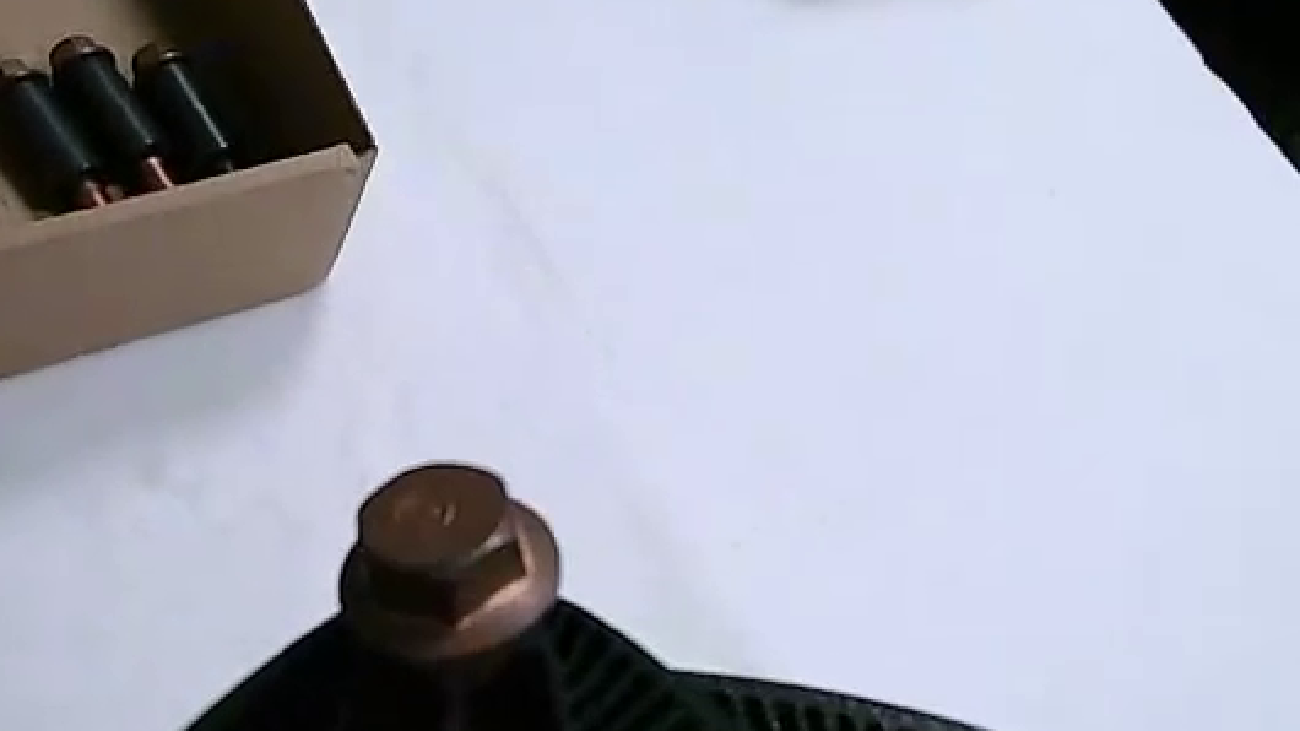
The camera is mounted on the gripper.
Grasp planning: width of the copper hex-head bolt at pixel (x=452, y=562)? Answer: 2 centimetres.
